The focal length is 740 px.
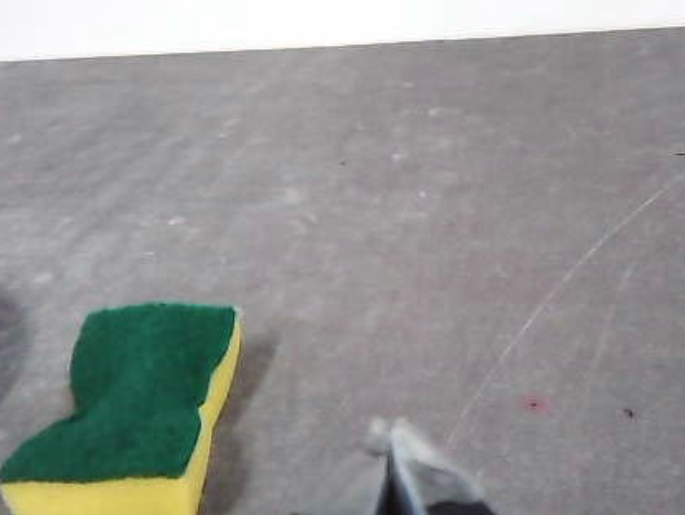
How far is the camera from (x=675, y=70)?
61.7cm

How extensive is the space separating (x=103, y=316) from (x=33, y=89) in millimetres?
520

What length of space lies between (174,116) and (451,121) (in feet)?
0.808

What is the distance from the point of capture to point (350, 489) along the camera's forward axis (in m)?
0.103

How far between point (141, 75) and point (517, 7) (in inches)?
15.09

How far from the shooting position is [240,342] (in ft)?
1.209

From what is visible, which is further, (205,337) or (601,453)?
(205,337)

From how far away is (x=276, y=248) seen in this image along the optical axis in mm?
446

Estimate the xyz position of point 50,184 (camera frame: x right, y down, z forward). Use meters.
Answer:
(-0.213, -0.053, 0.568)

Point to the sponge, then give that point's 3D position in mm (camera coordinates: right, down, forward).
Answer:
(134,415), at (-77, 59, 281)

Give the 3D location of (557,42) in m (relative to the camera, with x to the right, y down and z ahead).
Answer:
(0.208, -0.208, 0.724)

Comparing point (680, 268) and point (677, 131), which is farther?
point (677, 131)

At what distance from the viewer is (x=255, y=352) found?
36.0 cm

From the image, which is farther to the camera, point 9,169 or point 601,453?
point 9,169

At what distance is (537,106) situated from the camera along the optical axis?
1.929ft

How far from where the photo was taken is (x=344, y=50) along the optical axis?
0.782 m

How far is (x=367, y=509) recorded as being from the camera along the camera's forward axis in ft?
0.318

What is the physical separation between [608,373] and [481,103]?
1.130ft
